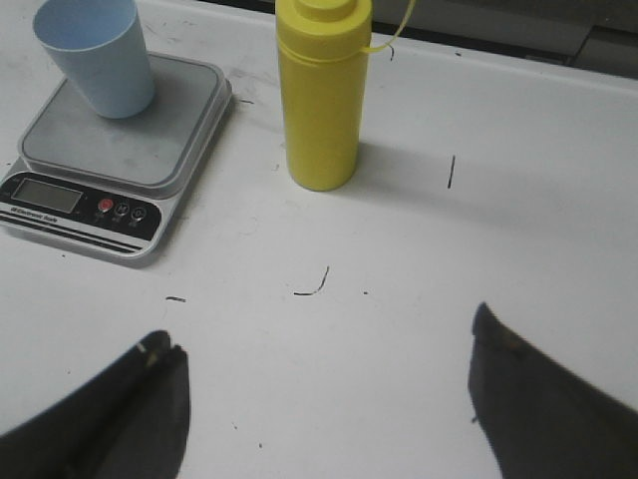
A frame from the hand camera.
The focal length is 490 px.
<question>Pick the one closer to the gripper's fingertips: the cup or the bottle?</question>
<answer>the bottle</answer>
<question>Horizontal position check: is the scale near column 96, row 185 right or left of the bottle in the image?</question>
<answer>left</answer>
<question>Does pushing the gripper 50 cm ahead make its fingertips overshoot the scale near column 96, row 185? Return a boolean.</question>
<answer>true</answer>
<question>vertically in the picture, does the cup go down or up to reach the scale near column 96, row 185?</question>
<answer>down</answer>
